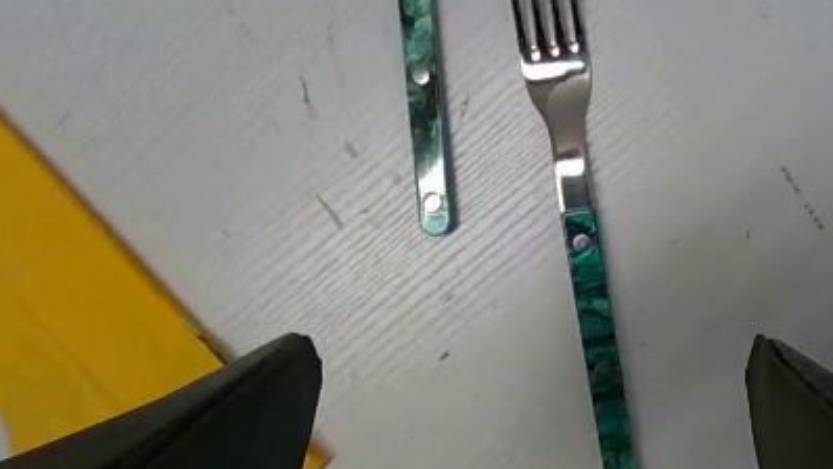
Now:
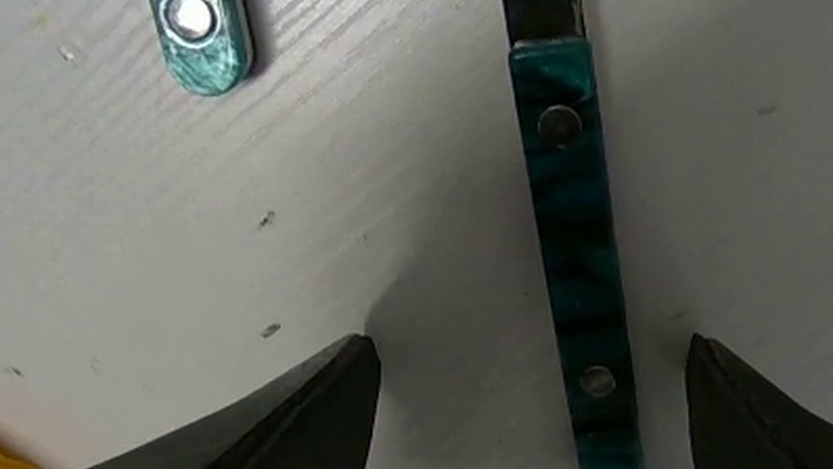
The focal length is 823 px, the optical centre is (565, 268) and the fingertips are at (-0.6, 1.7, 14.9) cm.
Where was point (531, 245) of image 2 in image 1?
[570, 307]
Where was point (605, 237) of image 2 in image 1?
[604, 295]
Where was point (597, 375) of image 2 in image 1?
[602, 367]
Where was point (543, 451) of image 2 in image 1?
[578, 425]
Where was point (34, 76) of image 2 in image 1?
[357, 233]
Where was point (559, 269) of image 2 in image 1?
[582, 310]
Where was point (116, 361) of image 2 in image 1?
[364, 374]
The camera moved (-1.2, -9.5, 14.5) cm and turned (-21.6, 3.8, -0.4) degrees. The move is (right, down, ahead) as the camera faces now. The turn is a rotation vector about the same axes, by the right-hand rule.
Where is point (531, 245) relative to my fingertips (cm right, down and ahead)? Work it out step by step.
In image 1: (570, 307)
Lens distortion: small
Corrected for the turn = (570, 307) rotated by (21.6, -3.8, 0.4) degrees = (514, -14)
Parallax in y = -14 - 245 = -259 px
Pixels from centre = -14 - 268 = -282 px
Depth = (focal length · move down - pixels from centre · move ahead) / parallax = (823 · (-9.5) - (-282) · 14.5) / (-259) = (-7818.5 - (-4089)) / (-259) = -3729.5 / (-259) = 14.4 cm
Right of the camera = (x - centre x) · depth / focal length = (531 - 565) · 14.4 / 823 = -0.6 cm
Down from the camera = (y - centre y) · depth / focal length = (245 - 268) · 14.4 / 823 = -0.4 cm
From the fingertips = (right, down, depth) - fingertips = (-0.6, -0.4, 14.4) - (-0.6, 1.7, 14.9) = (0.0, -2.1, -0.5) cm
Is that point where the fingertips would close? maybe
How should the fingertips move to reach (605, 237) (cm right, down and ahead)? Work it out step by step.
In image 1: (604, 295)
Lens distortion: small
Corrected for the turn = (604, 295) rotated by (21.6, -3.8, 0.4) degrees = (550, -27)
Parallax in y = -27 - 237 = -264 px
Pixels from centre = -27 - 268 = -295 px
Depth = (focal length · move down - pixels from centre · move ahead) / parallax = (823 · (-9.5) - (-295) · 14.5) / (-264) = (-7818.5 - (-4277.5)) / (-264) = -3541 / (-264) = 13.4 cm
Right of the camera = (x - centre x) · depth / focal length = (605 - 565) · 13.4 / 823 = 0.7 cm
Down from the camera = (y - centre y) · depth / focal length = (237 - 268) · 13.4 / 823 = -0.5 cm
From the fingertips = (right, down, depth) - fingertips = (0.7, -0.5, 13.4) - (-0.6, 1.7, 14.9) = (1.3, -2.2, -1.5) cm
Is that point where the fingertips would close? no
